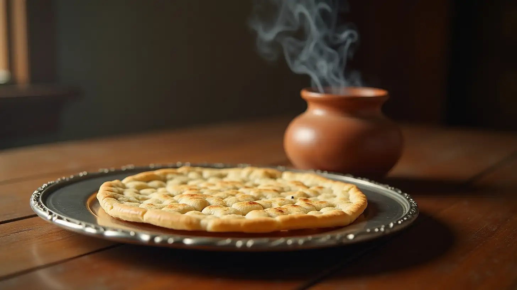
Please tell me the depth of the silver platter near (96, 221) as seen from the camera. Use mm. 667
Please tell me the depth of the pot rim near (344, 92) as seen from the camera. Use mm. 962
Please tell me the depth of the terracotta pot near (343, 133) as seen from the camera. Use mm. 876
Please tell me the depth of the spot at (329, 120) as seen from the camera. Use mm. 892
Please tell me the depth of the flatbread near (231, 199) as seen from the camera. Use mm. 713
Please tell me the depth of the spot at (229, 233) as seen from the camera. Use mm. 641
